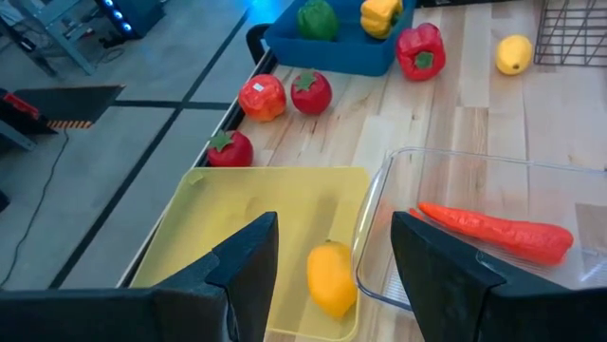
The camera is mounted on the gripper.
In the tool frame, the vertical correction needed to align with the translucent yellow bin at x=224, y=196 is 13.1cm down.
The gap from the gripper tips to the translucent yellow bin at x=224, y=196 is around 37.2cm.
